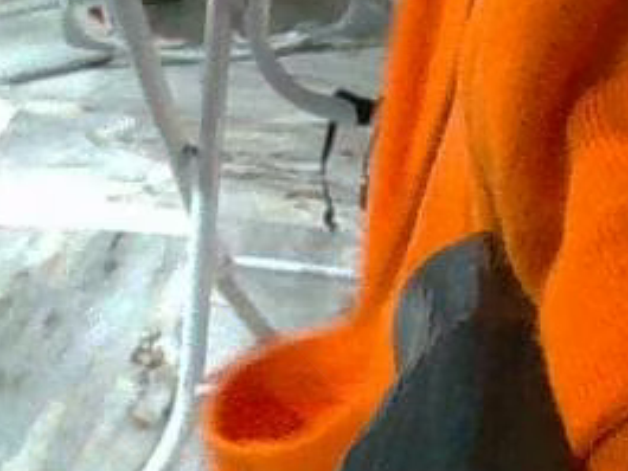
How far into the scene is point x=517, y=384, counting from the camera? Measure in centimeters. Answer in a sentence.
I'd say 6.0 cm.
How far into the scene is point x=558, y=315, counting from the camera? Measure in centimeters. Answer in a sentence.
I'd say 6.3 cm.
How far into the scene is point x=48, y=410, counting from the camera? Measure in centimeters. Answer in a sentence.
I'd say 117.8 cm.
How far into the scene is point x=60, y=249, counting from the camera? Measure in centimeters. Answer in a sentence.
I'd say 142.7 cm.
How far into the scene is point x=62, y=311, counting from the camera? Measure in centimeters. Answer in a sentence.
I'd say 131.9 cm.
